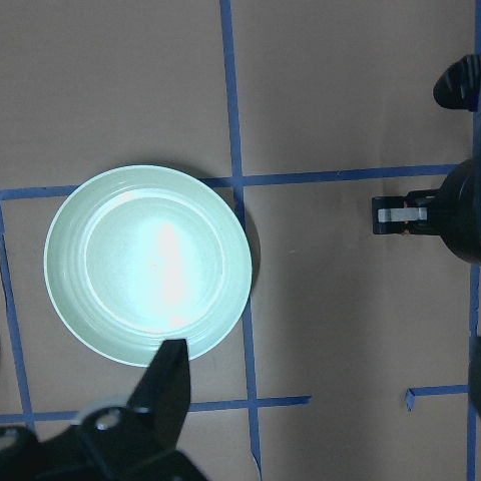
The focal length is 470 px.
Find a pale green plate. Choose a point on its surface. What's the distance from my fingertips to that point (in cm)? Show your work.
Where the fingertips would meet: at (328, 352), depth ≈ 15.9 cm
Pale green plate: at (149, 262), depth ≈ 46.4 cm
Ahead = object depth - fingertip depth = 46.4 - 15.9 = 30.5 cm
Right of the fingertips ≈ -15.4 cm
Down from the fingertips ≈ -1.5 cm
Distance = √(ahead² + right² + down²) = √(30.5² + (-15.4)² + (-1.5)²) = 34.2 cm
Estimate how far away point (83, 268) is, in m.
0.459
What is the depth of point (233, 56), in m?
0.437
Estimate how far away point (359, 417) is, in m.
0.510
